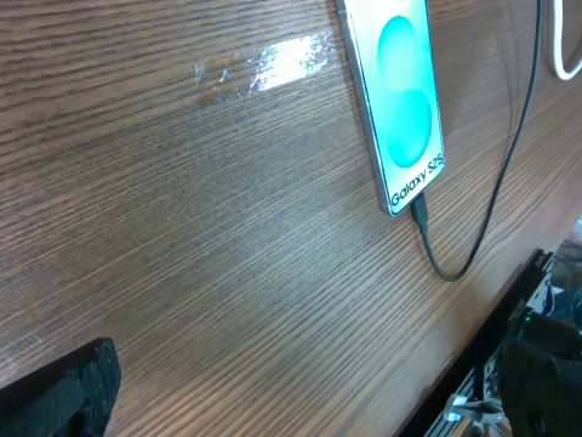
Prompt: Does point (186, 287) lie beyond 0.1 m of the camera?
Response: Yes.

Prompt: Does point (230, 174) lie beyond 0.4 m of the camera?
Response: No.

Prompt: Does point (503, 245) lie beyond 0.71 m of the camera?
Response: No.

